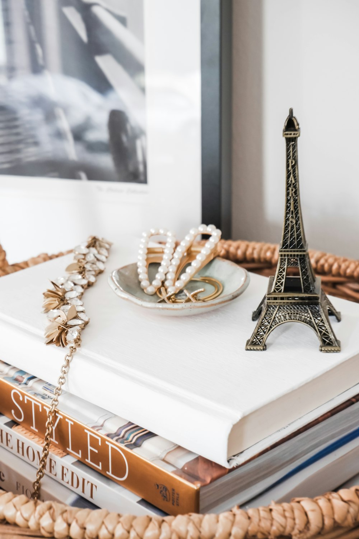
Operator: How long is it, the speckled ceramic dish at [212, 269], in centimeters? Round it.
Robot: 9 cm.
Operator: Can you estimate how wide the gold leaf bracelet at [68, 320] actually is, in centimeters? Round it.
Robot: 3 cm.
